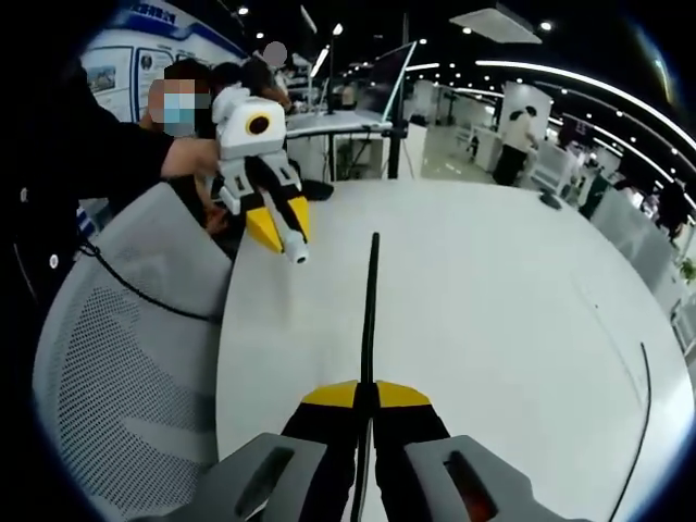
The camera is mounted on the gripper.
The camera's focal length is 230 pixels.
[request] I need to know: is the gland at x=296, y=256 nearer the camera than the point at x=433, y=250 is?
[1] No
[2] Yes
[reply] [2] Yes
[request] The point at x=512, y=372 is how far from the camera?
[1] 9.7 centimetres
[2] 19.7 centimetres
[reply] [2] 19.7 centimetres
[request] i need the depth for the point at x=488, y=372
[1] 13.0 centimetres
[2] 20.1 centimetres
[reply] [2] 20.1 centimetres
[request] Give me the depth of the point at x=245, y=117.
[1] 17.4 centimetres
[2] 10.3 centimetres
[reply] [1] 17.4 centimetres
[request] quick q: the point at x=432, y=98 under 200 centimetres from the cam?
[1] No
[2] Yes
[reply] [1] No
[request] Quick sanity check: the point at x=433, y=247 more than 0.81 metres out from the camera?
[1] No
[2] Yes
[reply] [1] No
